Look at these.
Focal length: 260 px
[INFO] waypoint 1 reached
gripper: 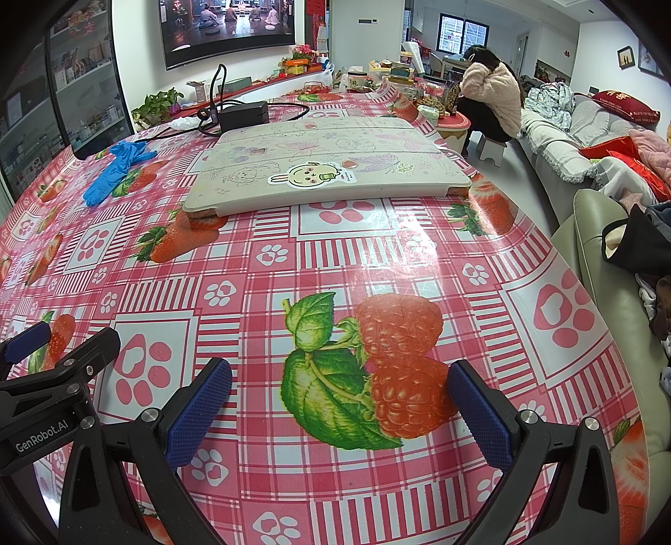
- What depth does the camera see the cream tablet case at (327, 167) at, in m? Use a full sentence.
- The camera's distance to the cream tablet case at (327, 167) comes out to 0.198 metres.
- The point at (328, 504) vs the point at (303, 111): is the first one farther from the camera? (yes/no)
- No
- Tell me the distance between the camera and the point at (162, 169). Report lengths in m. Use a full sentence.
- From the viewpoint of this photo, the point at (162, 169) is 0.244 metres away.
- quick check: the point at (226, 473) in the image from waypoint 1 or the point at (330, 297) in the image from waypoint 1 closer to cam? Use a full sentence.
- In the comparison between the point at (226, 473) in the image from waypoint 1 and the point at (330, 297) in the image from waypoint 1, the closer to the camera is the point at (226, 473) in the image from waypoint 1.
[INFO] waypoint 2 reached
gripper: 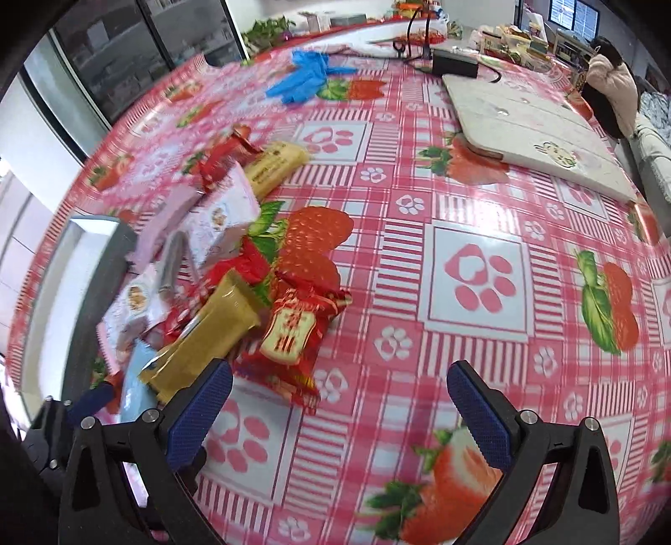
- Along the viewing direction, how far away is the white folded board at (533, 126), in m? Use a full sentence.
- Seen from the camera, the white folded board at (533, 126) lies at a depth of 0.179 metres.
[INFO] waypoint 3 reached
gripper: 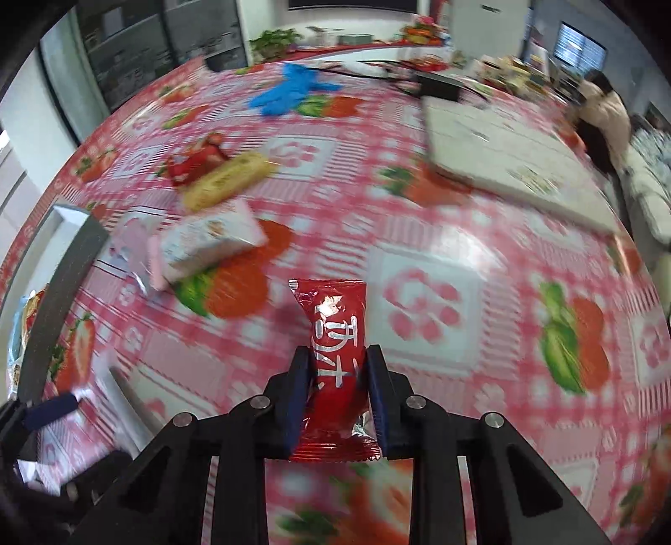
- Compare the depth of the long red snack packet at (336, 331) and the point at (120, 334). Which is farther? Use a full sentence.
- Given the long red snack packet at (336, 331) and the point at (120, 334), the farther one from the lens is the point at (120, 334).
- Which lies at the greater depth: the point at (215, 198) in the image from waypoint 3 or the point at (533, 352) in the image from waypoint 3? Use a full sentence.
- Of the two, the point at (215, 198) in the image from waypoint 3 and the point at (533, 352) in the image from waypoint 3, the farther is the point at (215, 198) in the image from waypoint 3.
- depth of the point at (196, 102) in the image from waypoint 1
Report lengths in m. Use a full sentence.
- The range from the camera to the point at (196, 102) in the image from waypoint 1 is 1.523 metres.
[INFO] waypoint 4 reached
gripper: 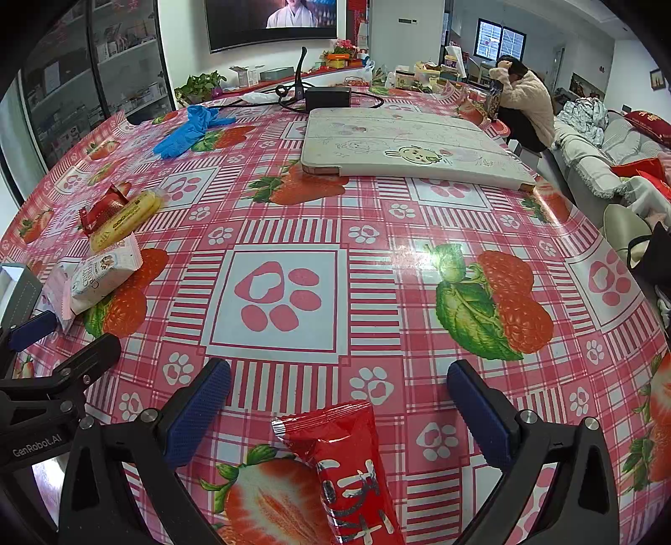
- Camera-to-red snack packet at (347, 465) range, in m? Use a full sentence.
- From the lens, the red snack packet at (347, 465) is about 0.073 metres away.
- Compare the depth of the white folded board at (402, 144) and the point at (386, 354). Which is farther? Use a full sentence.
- Of the white folded board at (402, 144) and the point at (386, 354), the one with the larger depth is the white folded board at (402, 144).
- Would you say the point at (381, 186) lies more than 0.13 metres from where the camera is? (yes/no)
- Yes
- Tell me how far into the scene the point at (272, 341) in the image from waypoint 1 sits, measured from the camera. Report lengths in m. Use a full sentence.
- The point at (272, 341) in the image from waypoint 1 appears at a camera distance of 0.121 metres.
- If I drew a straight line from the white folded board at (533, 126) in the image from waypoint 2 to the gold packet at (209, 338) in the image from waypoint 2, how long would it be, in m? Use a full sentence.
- The 3D distance between the white folded board at (533, 126) in the image from waypoint 2 and the gold packet at (209, 338) in the image from waypoint 2 comes to 0.350 metres.
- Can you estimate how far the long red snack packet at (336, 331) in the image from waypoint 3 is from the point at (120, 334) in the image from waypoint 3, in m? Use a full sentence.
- Going straight from the point at (120, 334) in the image from waypoint 3 to the long red snack packet at (336, 331) in the image from waypoint 3 covers 0.159 metres.
